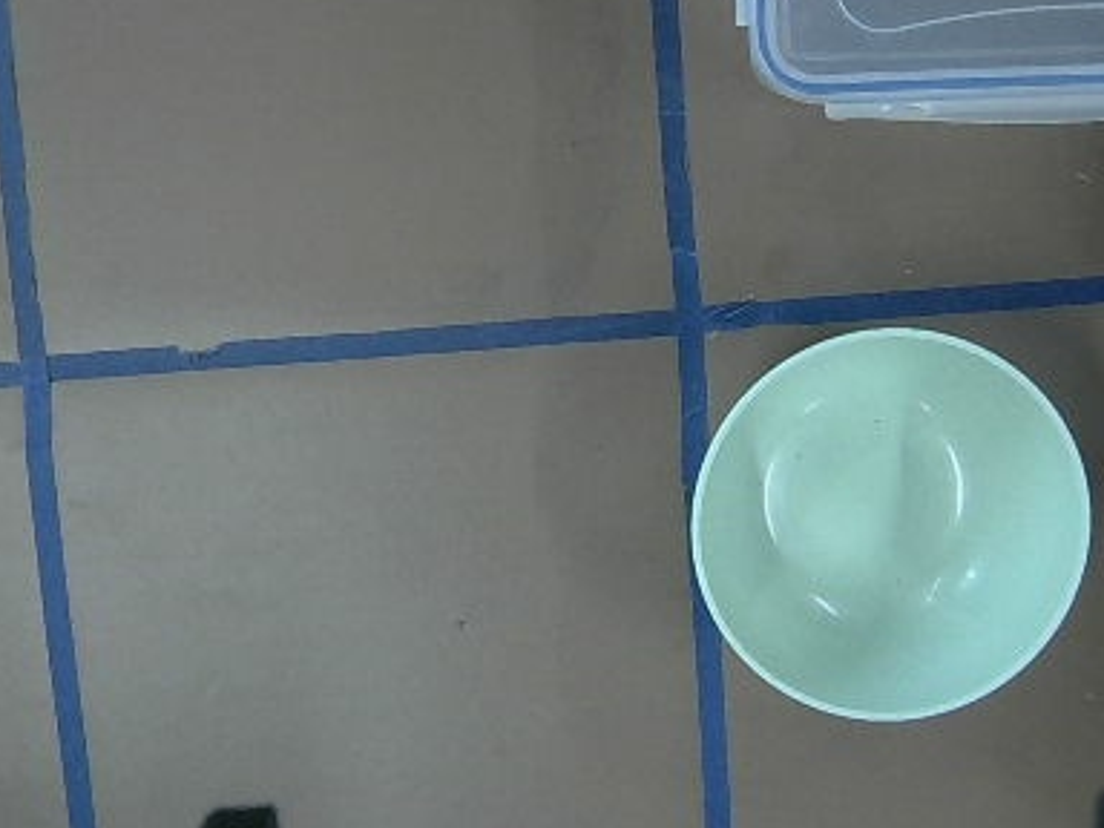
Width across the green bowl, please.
About 134mm.
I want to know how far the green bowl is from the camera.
About 496mm.
